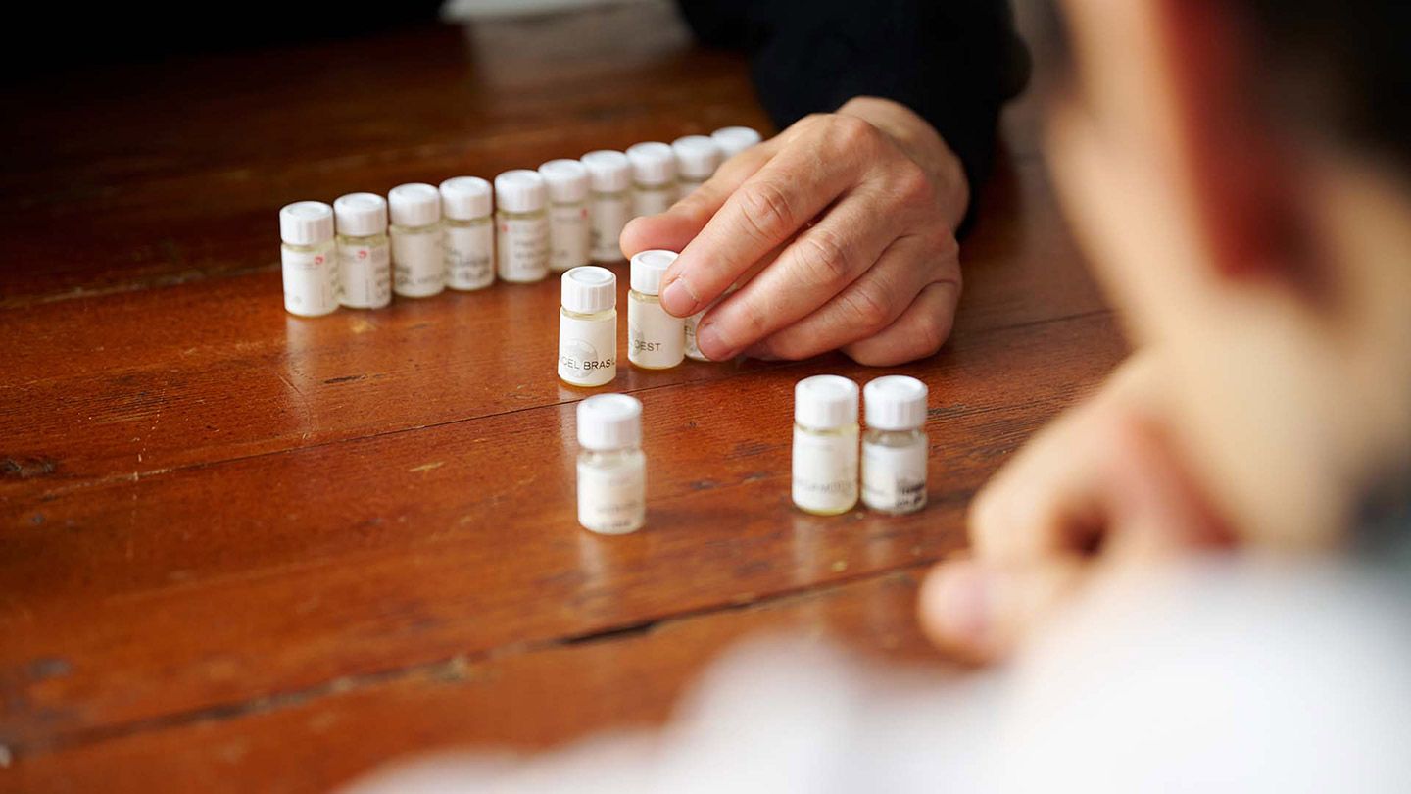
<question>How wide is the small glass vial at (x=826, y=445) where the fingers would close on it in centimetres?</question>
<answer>2.1</answer>
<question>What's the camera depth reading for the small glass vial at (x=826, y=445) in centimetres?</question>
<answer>76.4</answer>
